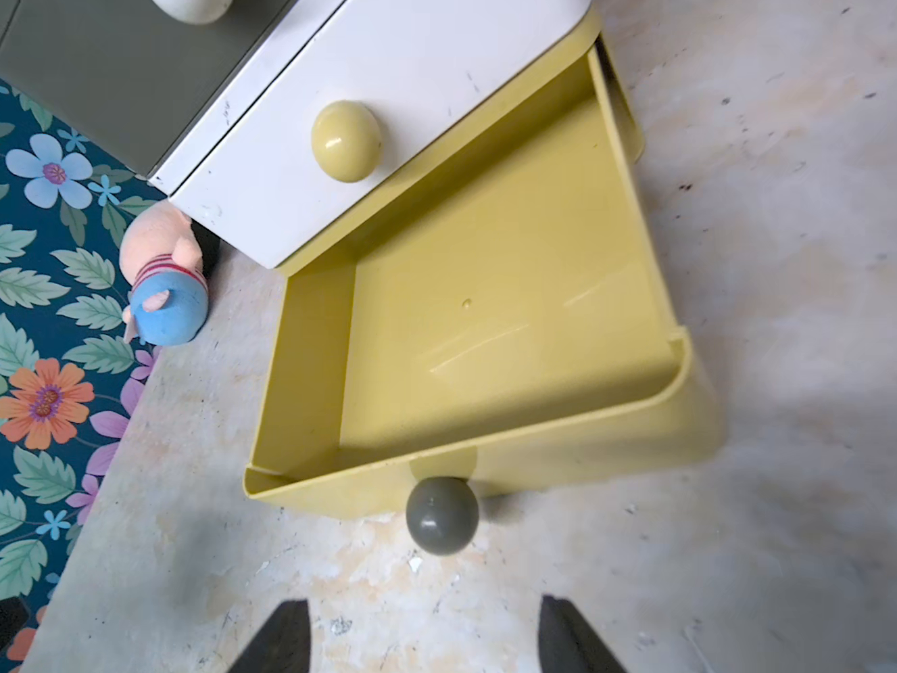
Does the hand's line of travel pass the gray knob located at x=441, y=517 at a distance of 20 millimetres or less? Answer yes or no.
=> No
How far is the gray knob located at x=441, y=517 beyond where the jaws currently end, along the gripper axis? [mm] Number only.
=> 63
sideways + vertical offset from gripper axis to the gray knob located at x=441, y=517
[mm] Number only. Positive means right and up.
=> 10, -33
